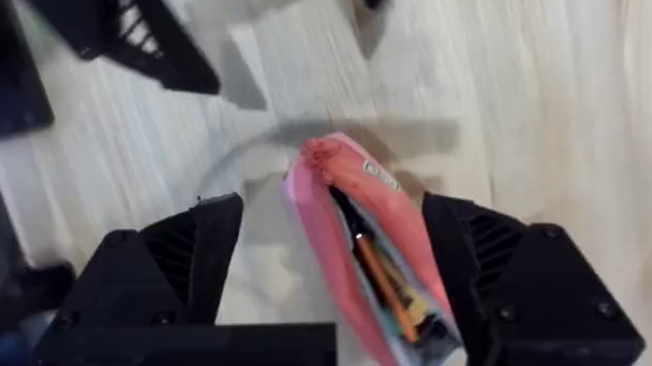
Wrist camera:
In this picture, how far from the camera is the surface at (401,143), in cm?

36.5 centimeters from the camera.

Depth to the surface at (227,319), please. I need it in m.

Looks like 0.395 meters.

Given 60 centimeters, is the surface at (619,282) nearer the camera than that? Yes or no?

yes

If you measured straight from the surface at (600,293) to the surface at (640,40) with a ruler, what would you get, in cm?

I get 33.4 centimeters.

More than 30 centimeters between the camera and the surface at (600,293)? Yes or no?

no

